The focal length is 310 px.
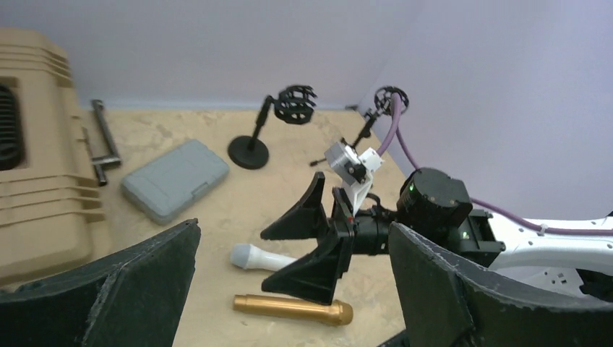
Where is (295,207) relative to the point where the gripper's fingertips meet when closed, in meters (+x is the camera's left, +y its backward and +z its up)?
(0.014, -0.274, -0.019)

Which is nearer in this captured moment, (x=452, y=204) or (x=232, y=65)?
(x=452, y=204)

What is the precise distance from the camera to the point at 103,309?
2.95 inches

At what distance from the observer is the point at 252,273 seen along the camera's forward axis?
2.035 feet

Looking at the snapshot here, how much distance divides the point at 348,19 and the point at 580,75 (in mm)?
566

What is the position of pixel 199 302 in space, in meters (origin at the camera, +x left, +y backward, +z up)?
(0.199, -0.546, -0.224)

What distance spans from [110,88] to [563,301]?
2.857 feet

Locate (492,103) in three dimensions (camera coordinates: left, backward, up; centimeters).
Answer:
(-48.2, -82.0, 19.5)

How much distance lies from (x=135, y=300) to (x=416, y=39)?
1.087 metres

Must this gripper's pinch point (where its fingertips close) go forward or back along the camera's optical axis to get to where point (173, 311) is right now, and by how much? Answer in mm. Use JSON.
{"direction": "back", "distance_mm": 32}

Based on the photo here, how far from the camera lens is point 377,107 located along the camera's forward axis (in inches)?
33.09

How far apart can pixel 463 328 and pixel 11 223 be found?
16.68 inches

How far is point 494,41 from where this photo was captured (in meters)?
0.797

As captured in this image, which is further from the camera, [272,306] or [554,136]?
[554,136]

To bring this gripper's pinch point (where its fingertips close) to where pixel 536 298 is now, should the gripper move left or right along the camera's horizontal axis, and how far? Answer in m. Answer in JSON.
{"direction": "right", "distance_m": 0.056}

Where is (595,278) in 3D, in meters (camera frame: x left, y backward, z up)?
(-0.395, -0.428, -0.143)

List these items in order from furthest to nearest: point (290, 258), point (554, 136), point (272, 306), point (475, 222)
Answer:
point (554, 136)
point (290, 258)
point (272, 306)
point (475, 222)

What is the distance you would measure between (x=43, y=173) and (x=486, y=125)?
0.935m

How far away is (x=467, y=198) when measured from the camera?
1.085 feet

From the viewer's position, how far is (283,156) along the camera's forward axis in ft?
2.848

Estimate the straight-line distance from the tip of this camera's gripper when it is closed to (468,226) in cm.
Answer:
31.0

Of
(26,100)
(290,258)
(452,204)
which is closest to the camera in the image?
(452,204)

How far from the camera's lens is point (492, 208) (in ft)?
1.348

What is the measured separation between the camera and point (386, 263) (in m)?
0.775

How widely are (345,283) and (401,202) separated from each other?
0.398 meters

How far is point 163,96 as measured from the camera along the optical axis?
31.46 inches
